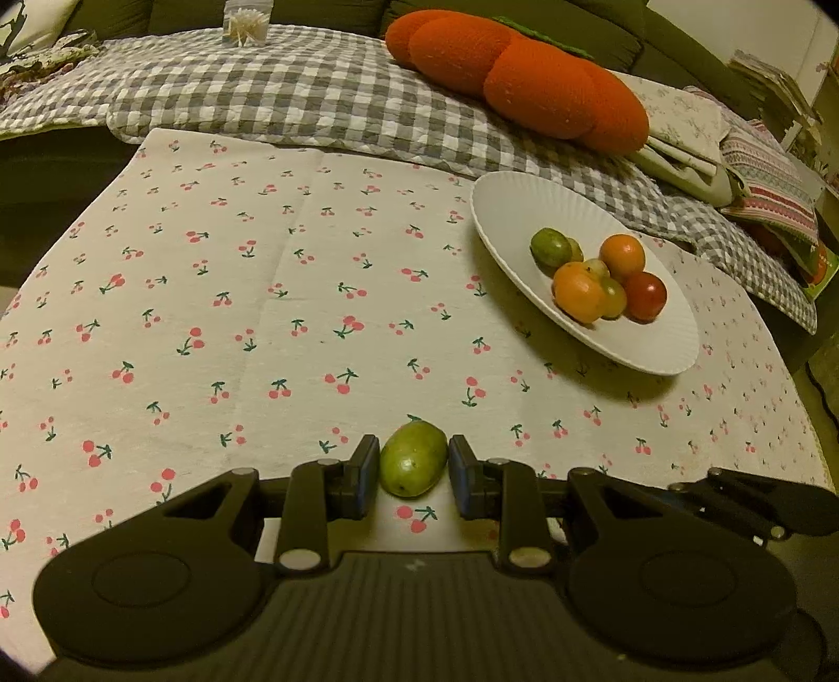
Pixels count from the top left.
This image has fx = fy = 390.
In standard image coordinates, is the x value of the red tomato @ (645, 289) greater than half the image width?
yes

Seen from the camera, does reaching the red tomato @ (645, 289) from its right put the hand between the green fruit @ (412, 460) and the red tomato @ (645, 289)?
no

If an ultrasonic sensor beside the lens pinged both, which echo would return first: the red tomato @ (645, 289) or the green fruit @ (412, 460)?
the green fruit

